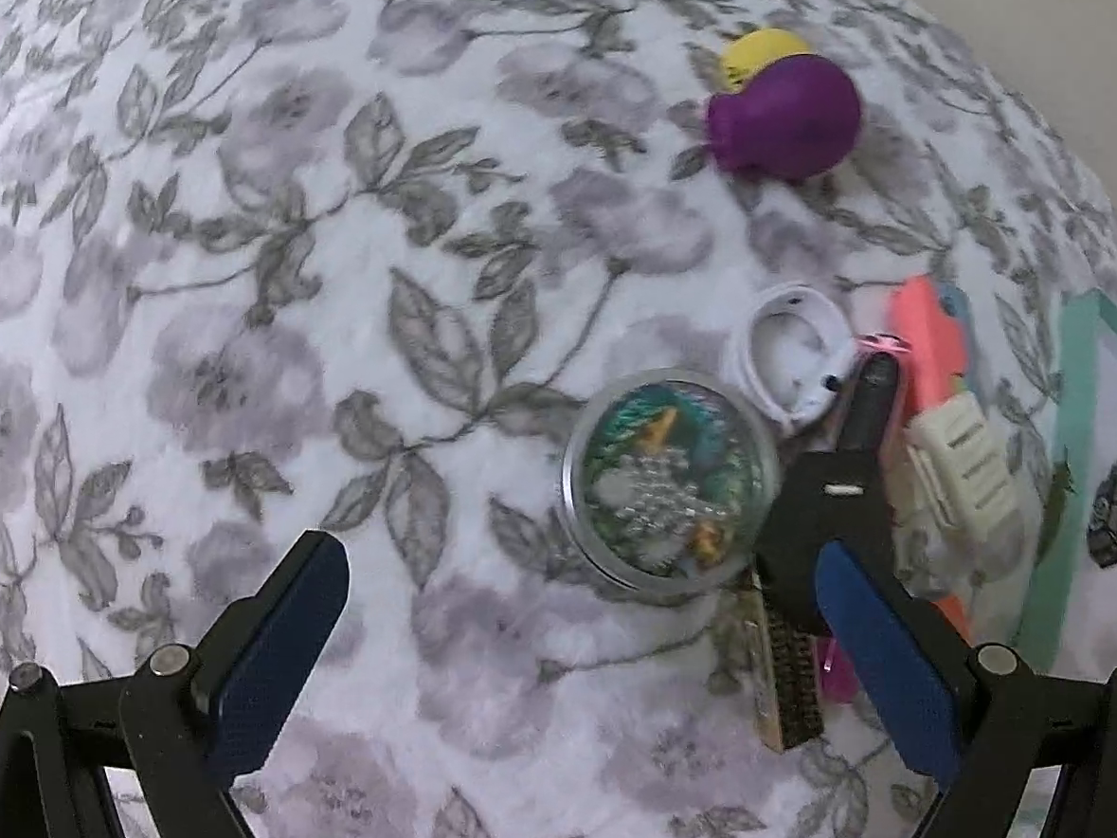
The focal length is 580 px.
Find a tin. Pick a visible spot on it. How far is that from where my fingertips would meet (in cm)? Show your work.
Where the fingertips would meet: pixel (577, 525), depth ≈ 13.1 cm
Tin: pixel (668, 478), depth ≈ 17.2 cm
Ahead = object depth - fingertip depth = 17.2 - 13.1 = 4.1 cm
Right of the fingertips ≈ 2.7 cm
Down from the fingertips ≈ -0.3 cm
Straight-line distance = sqrt(ahead^2 + right^2 + down^2) = sqrt(4.1^2 + 2.7^2 + (-0.3)^2) = 4.9 cm
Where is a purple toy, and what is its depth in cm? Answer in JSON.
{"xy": [783, 122], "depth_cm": 20.8}
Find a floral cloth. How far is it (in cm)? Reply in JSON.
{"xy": [203, 293], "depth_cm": 18.9}
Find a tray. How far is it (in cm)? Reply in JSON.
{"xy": [1077, 386], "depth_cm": 23.0}
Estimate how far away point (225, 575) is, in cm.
16.4
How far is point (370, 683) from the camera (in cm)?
16.3
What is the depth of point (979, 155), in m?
0.285
